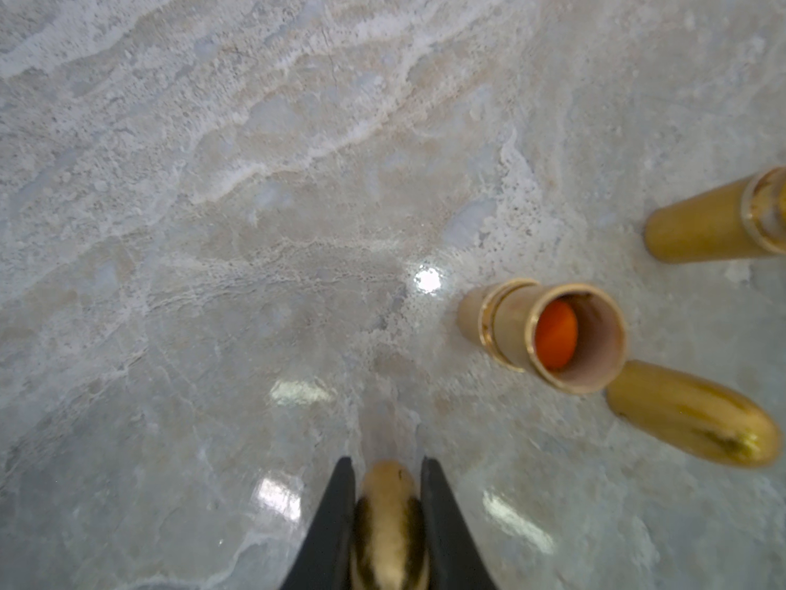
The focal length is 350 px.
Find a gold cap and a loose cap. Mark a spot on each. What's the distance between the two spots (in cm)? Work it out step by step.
Gold cap: pixel (387, 500), depth ≈ 7.4 cm
Loose cap: pixel (689, 413), depth ≈ 8.7 cm
Gap in the image plane ≈ 7.6 cm
Depth gap = 8.7 - 7.4 = 1.3 cm
Total distance = √(gap in the image plane² + depth gap²) = √(7.6² + 1.3²) = 7.7 cm
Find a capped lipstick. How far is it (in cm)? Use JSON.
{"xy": [783, 213], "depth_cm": 7.6}
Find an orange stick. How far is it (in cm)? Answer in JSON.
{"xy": [557, 338], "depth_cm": 5.9}
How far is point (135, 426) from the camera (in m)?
0.113
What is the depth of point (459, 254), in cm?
11.5
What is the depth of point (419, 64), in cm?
11.9
